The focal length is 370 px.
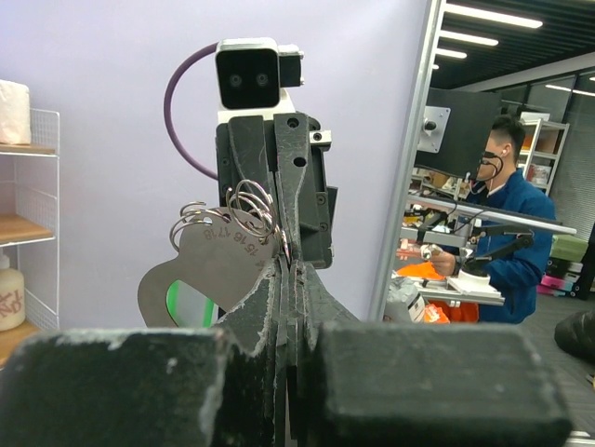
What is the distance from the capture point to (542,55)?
4.536 m

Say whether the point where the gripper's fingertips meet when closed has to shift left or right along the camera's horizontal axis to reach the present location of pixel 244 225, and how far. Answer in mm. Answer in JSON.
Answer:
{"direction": "left", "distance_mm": 19}

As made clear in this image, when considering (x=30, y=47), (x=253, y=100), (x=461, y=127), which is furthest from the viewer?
(x=461, y=127)

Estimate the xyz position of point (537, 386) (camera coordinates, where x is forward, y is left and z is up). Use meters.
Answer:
(0.032, -0.021, -0.014)

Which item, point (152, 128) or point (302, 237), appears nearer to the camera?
point (302, 237)

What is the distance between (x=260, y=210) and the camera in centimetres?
17.2

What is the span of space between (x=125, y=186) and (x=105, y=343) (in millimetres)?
828

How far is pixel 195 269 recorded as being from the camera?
0.154 metres

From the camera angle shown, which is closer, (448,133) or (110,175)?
(110,175)

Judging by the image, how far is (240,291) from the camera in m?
0.153

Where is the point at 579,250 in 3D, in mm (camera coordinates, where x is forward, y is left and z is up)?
(3983, -3107, -271)

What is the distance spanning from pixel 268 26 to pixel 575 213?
4.728 meters

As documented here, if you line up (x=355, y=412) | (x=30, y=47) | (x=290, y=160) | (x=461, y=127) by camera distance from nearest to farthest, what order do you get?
(x=355, y=412) → (x=290, y=160) → (x=30, y=47) → (x=461, y=127)

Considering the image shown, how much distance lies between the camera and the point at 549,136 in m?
4.423

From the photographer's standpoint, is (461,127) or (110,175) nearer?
(110,175)

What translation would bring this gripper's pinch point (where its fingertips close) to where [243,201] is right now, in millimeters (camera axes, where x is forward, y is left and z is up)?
(46, 26, 31)

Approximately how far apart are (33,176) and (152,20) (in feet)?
1.345

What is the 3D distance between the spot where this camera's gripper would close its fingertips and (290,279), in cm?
3.4

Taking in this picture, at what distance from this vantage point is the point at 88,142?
2.460 feet

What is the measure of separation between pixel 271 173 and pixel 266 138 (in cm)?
3.4

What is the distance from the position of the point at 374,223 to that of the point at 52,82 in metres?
0.735

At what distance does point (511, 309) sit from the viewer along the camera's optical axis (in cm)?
143.8

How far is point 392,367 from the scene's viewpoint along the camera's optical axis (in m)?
0.033

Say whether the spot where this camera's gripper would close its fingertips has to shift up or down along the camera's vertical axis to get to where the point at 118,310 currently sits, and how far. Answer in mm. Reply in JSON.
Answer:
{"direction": "down", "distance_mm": 178}

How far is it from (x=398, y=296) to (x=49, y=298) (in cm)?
81.5

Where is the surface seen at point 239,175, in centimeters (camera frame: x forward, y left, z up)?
(20.8, 3.4, 2.8)

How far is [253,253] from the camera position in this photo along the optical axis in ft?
0.499
